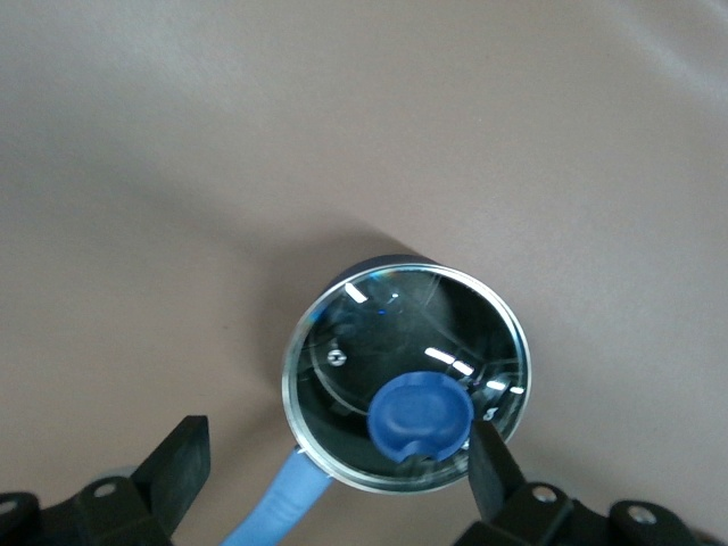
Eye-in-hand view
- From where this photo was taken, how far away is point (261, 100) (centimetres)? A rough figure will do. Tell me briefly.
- Depth: 34 cm.
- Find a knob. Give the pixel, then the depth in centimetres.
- (419, 418), 26 cm
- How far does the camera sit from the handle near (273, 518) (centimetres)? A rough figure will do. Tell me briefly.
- Depth: 31 cm.
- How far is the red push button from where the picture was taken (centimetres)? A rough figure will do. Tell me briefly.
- I don't see the red push button anywhere in the frame.
